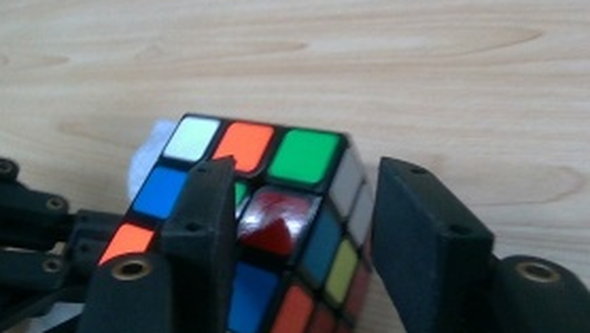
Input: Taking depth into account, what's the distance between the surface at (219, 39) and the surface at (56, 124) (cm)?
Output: Around 11.2 cm
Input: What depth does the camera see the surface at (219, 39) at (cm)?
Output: Around 25.4 cm
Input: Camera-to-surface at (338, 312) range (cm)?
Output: Around 11.6 cm
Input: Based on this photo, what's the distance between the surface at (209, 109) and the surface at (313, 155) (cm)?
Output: Around 13.5 cm
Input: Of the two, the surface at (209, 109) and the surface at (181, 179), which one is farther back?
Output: The surface at (209, 109)
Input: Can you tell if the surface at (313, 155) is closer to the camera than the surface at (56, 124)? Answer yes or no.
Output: Yes
